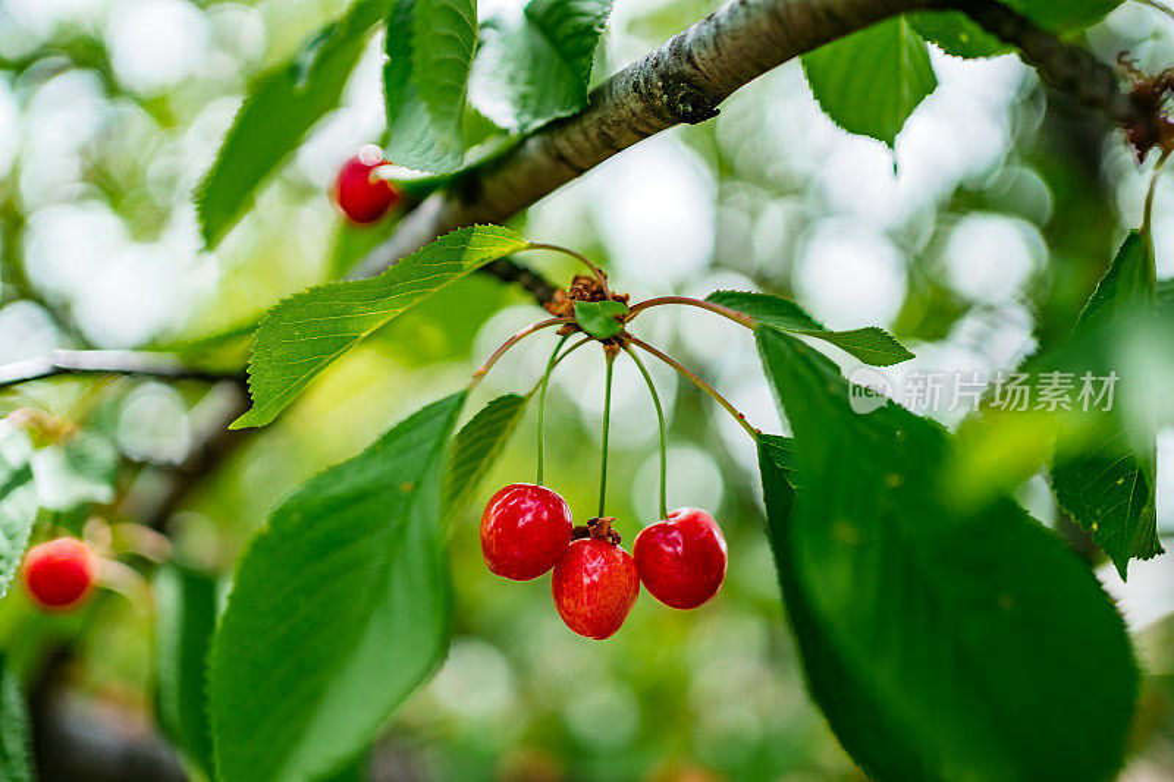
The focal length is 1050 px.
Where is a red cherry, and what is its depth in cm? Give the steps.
Pixel: (681, 558)
Edges: (677, 608), (686, 508)
Size in pixels = √((686 - 677)² + (608 - 508)²) = 100 px
Real size ≈ 2.0 cm
Distance = focal length × real size / size in pixels = 1050 × 2.0 / 100 = 21.0 cm
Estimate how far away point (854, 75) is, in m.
0.235
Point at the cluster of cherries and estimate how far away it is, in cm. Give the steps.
Pixel: (599, 556)
Edges: (482, 536), (722, 580)
Size in pixels = √((722 - 482)² + (580 - 536)²) = 244 px
Real size ≈ 4.8 cm
Distance = focal length × real size / size in pixels = 1050 × 4.8 / 244 = 20.7 cm
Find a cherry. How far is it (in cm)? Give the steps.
Pixel: (595, 584)
Edges: (590, 637), (603, 520)
Size in pixels = √((603 - 590)² + (637 - 520)²) = 118 px
Real size ≈ 2.3 cm
Distance = focal length × real size / size in pixels = 1050 × 2.3 / 118 = 20.5 cm
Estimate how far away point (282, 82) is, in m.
0.244
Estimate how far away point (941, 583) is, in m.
0.143
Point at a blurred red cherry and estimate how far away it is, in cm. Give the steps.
Pixel: (364, 188)
Edges: (364, 147), (364, 223)
Size in pixels = 223 - 147 = 76 px
Real size ≈ 2.2 cm
Distance = focal length × real size / size in pixels = 1050 × 2.2 / 76 = 30.4 cm
